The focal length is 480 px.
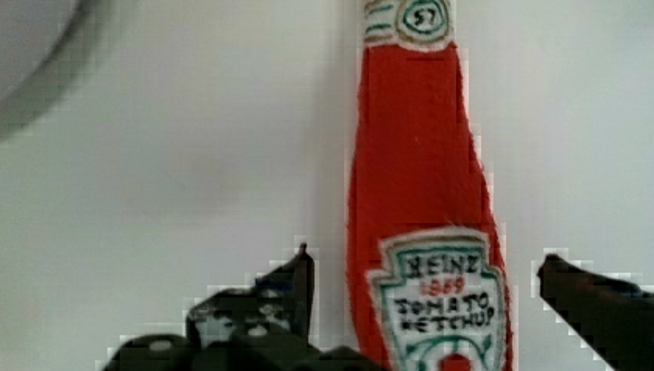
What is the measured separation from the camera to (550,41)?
0.22 meters

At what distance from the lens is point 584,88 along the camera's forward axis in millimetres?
213

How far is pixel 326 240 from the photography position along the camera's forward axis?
0.682 ft

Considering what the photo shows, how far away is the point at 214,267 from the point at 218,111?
0.227 feet

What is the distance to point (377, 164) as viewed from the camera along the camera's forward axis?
0.17 metres

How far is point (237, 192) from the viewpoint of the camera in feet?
0.70

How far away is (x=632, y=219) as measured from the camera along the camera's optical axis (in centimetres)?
20.3

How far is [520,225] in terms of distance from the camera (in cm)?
20.5

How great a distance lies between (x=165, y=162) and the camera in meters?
0.22

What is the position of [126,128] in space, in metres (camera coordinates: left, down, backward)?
(0.090, -0.026, -0.217)

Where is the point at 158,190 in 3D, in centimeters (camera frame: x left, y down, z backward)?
(7.5, 0.2, -21.4)

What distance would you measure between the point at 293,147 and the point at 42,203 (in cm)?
11.4

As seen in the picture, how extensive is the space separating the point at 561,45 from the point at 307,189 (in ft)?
0.43

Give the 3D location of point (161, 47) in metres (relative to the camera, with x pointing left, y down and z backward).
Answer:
(0.075, -0.063, -0.220)

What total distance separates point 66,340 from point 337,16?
18.4 cm

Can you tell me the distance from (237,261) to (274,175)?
0.133 feet

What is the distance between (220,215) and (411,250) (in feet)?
0.29

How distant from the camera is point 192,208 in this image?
0.698ft
